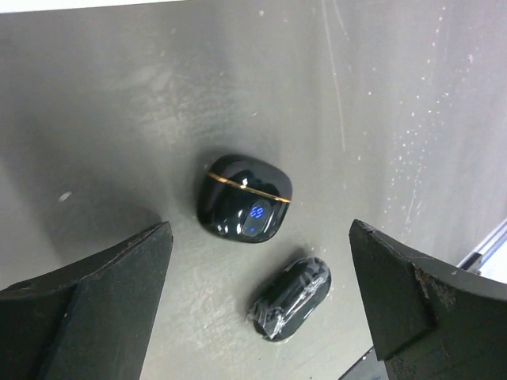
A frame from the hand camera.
How far apart are the jaw tips and the lit case @ (245, 207), in metres? Answer: 0.013
